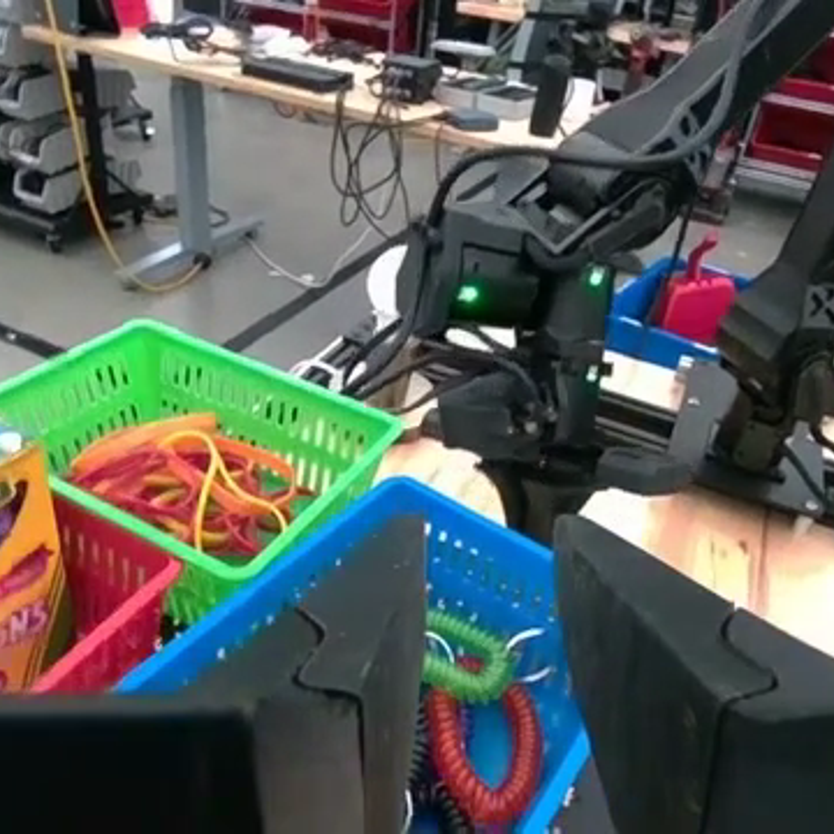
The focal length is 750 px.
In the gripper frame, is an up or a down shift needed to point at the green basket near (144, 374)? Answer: down
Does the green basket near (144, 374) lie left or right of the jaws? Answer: left
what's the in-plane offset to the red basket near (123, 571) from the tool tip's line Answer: 11.5 cm left, then 8.1 cm down
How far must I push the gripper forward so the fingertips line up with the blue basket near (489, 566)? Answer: 14.9 cm
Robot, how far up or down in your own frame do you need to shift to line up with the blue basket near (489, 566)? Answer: 9.0 cm down
